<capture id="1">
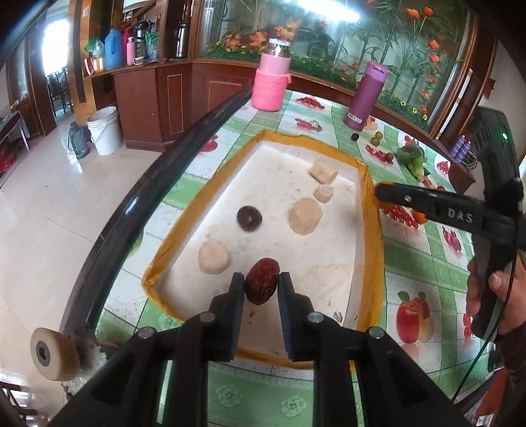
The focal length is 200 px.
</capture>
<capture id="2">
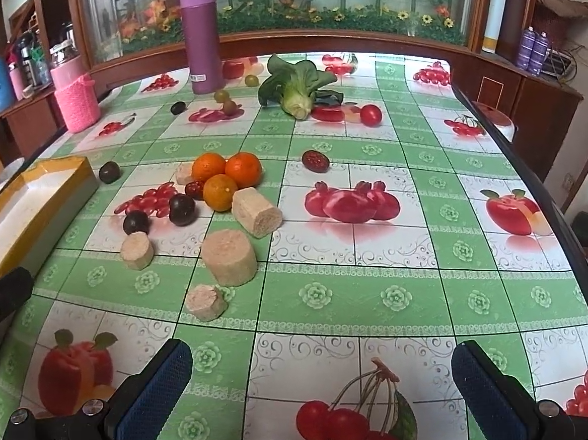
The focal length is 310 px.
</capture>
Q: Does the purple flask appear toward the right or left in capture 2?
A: left
